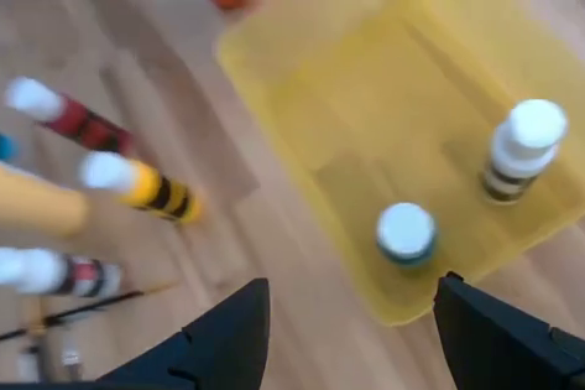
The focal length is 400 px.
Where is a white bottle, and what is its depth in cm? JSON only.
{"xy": [528, 136], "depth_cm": 20.1}
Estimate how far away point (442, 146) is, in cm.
31.5
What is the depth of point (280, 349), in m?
0.310
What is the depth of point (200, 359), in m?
0.062
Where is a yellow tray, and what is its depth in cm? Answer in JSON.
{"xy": [380, 82], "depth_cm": 34.2}
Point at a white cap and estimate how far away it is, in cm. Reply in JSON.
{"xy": [31, 98], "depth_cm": 30.5}
